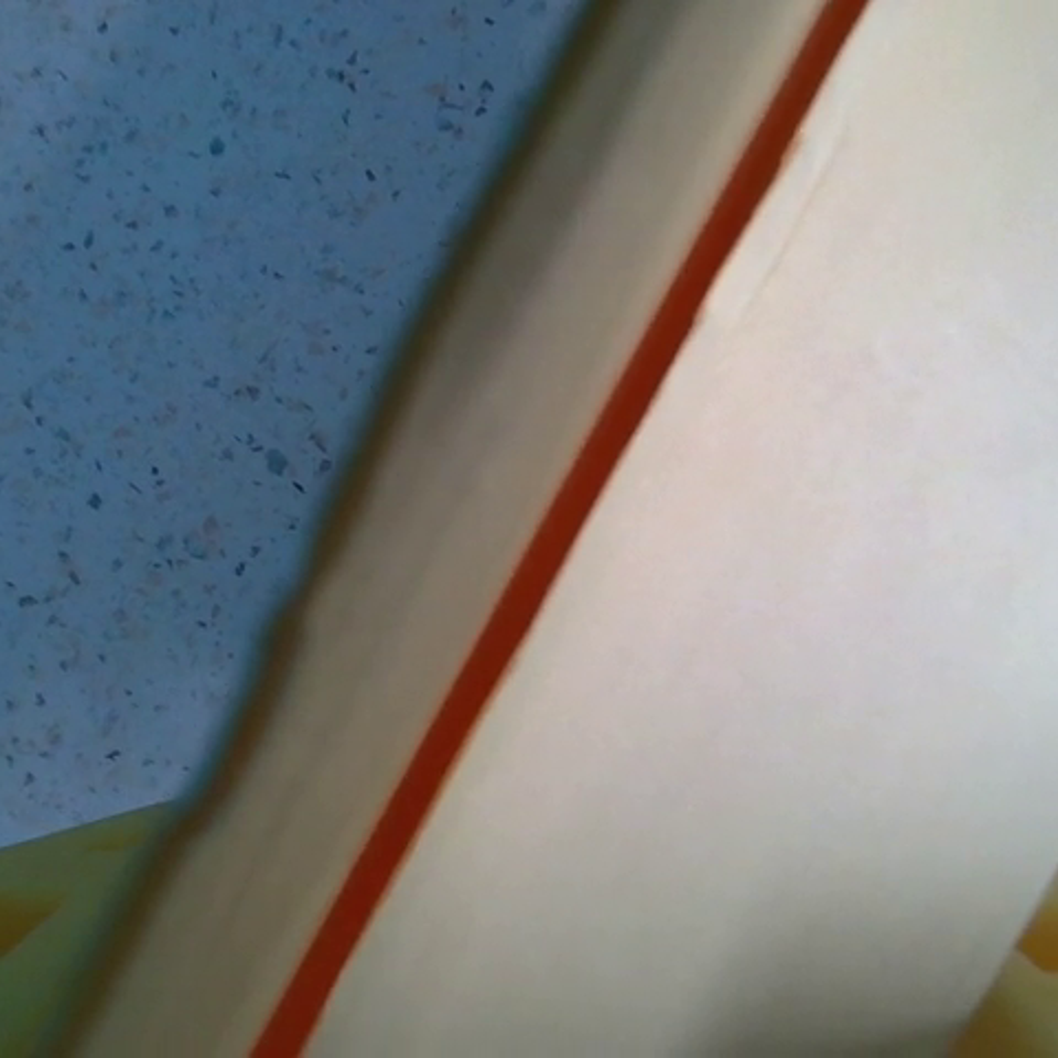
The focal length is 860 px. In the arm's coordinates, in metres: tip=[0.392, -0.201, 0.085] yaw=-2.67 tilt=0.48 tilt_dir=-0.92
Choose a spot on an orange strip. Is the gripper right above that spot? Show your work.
Orange strip: pixel (298, 1012)
Where the gripper would land: (523, 843)
Gap right in the picture ~ -0.009 m
Gap up in the picture ~ 0.005 m (measured parallel to the ground, though from here the point appears below the landing spot)
Picture right, in the arm's axes = (cos(yaw), sin(yaw)) = (cos(-2.67), sin(-2.67)) = (-0.891, -0.454)
Picture up, in the arm's axes = (-sin(yaw), cos(yaw)) = (0.454, -0.891)
Move = gap right * picture right + gap up * picture up = -0.009 * (-0.891, -0.454) + 0.005 * (0.454, -0.891) = (0.010, 0.000) m
Target = tip + move = (0.392, -0.201) + (0.010, 0.000) = (0.402, -0.201) m
Length of the move = sqrt(0.010**2 + 0.000**2) = 0.010 m
Lined up (within 0.02 m)? 0.010 < 0.02, so yes
